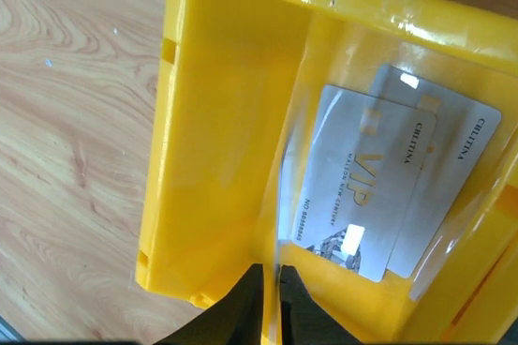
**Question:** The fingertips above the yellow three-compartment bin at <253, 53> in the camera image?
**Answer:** no

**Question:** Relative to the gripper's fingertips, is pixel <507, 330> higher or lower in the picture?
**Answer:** lower

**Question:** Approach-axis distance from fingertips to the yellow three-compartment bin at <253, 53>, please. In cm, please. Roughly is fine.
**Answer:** 7

